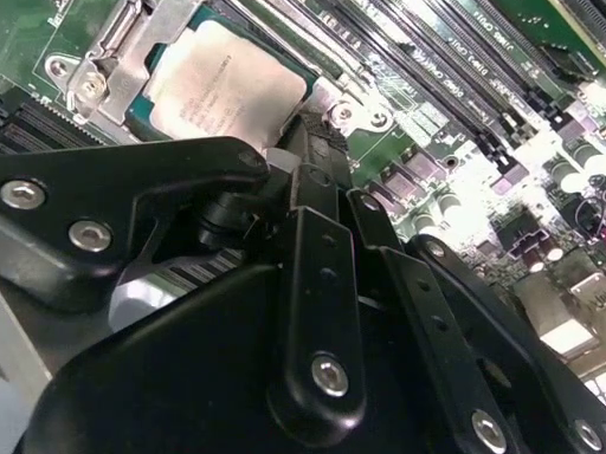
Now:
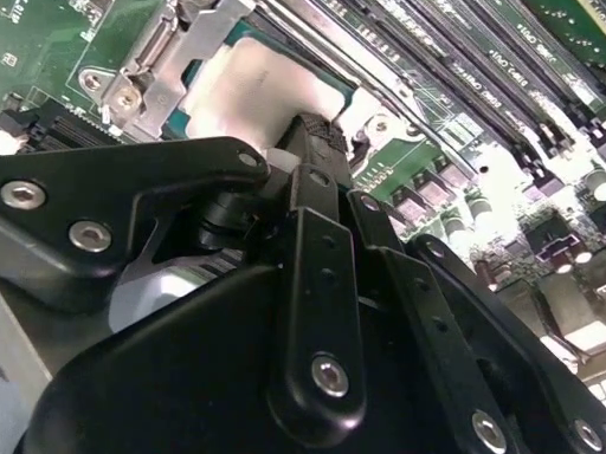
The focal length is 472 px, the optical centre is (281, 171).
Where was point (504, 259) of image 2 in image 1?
[478, 261]
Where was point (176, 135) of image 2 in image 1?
[140, 122]
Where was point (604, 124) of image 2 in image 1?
[563, 110]
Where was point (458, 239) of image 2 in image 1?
hidden
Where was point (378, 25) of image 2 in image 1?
[338, 10]
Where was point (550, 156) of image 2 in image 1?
[514, 144]
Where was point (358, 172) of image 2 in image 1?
hidden
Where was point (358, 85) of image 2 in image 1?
[319, 73]
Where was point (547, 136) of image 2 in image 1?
[510, 125]
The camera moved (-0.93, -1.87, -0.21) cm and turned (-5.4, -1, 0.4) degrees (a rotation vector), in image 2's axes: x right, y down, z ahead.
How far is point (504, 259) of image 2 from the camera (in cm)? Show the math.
Match in image 1: (478, 261)
Lens distortion: small
Without the rotation = (478, 261) rotated by (5.4, 1, -0.4) degrees = (486, 215)
Shift in y = 215 - 259 = -44 px
Pixels from centre = 215 - 171 = 44 px
Depth = (focal length * move down - pixels from centre * move ahead) / shift = (472 * (-1.87) - 44 * (-0.21)) / (-44) = (-882.64 - (-9.24)) / (-44) = -873.4 / (-44) = 19.8 cm
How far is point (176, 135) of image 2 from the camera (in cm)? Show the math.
Match in image 1: (140, 122)
Lens distortion: small
Without the rotation = (140, 122) rotated by (5.4, 1, -0.4) degrees = (146, 78)
Shift in y = 78 - 135 = -57 px
Pixels from centre = 78 - 171 = -93 px
Depth = (focal length * move down - pixels from centre * move ahead) / shift = (472 * (-1.87) - (-93) * (-0.21)) / (-57) = (-882.64 - 19.53) / (-57) = -902.17 / (-57) = 15.8 cm
